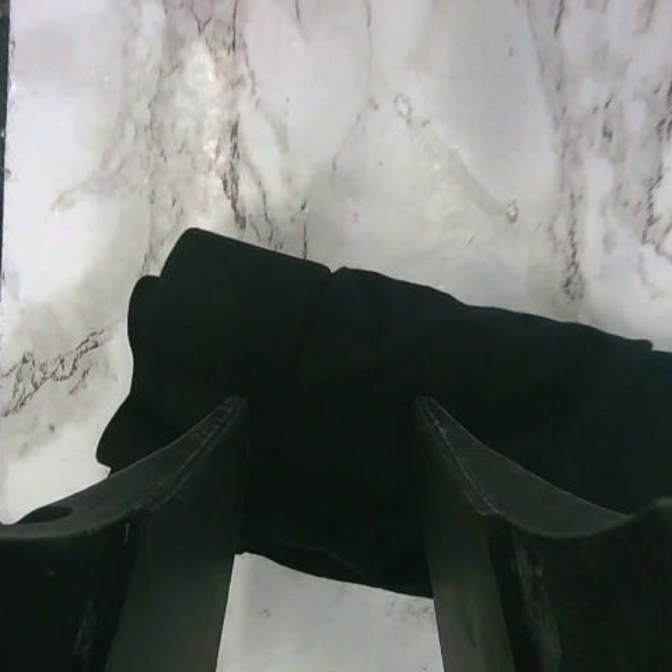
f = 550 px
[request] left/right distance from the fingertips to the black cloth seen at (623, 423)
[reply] Roughly 74 mm to the right.
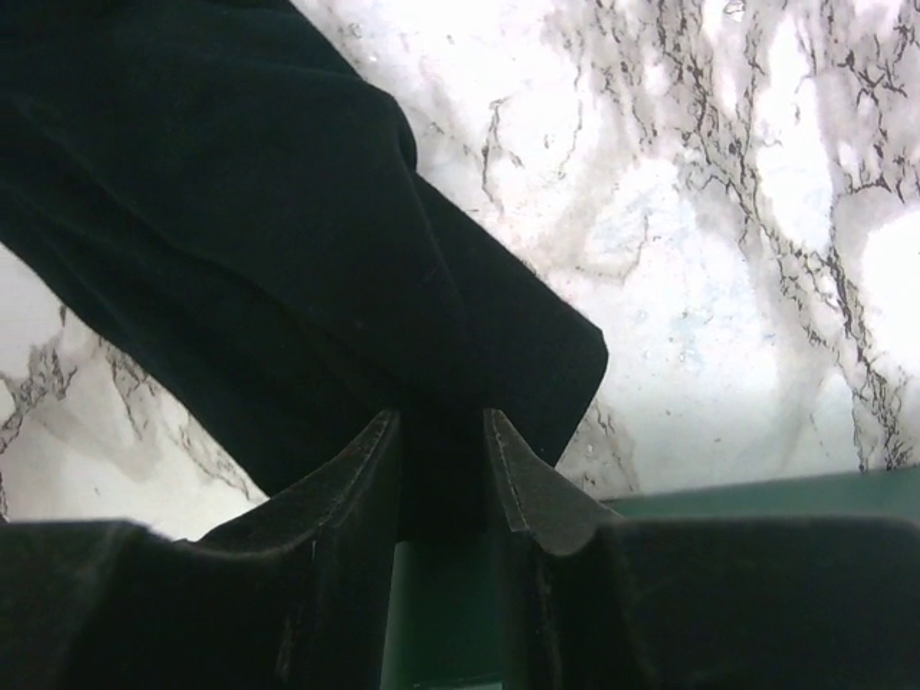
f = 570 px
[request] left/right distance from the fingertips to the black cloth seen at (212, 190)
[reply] Roughly 61 mm to the left.
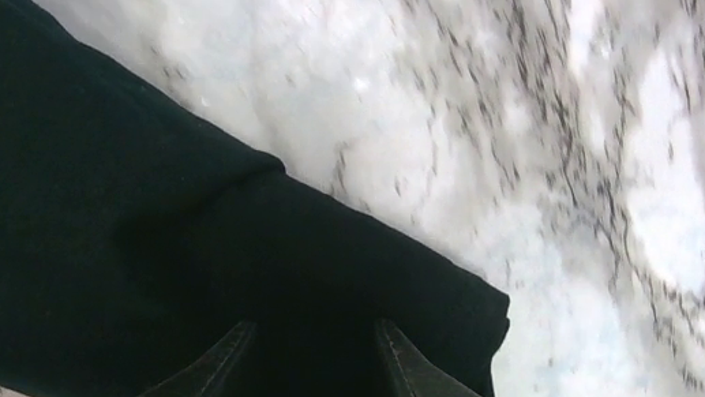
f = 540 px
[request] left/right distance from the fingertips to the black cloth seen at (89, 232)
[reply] Roughly 57 mm to the left.
